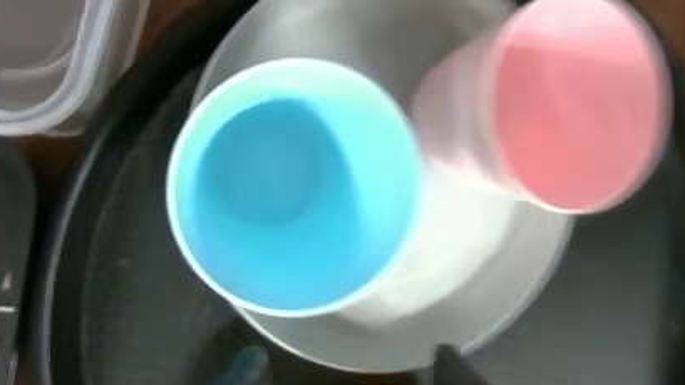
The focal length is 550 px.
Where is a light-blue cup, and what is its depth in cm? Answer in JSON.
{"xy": [295, 189], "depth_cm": 22.0}
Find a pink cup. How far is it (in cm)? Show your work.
Pixel: (555, 97)
Opposite edges: (496, 27), (614, 204)
Size in the image = √((614 − 496)² + (204 − 27)²) = 213 px
Real size ≈ 7.6 cm
Distance = focal length × real size ÷ size in the image = 550 × 7.6 ÷ 213 = 19.6 cm
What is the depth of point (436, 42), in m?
0.262
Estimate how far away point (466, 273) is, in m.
0.277
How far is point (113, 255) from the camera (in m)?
0.233
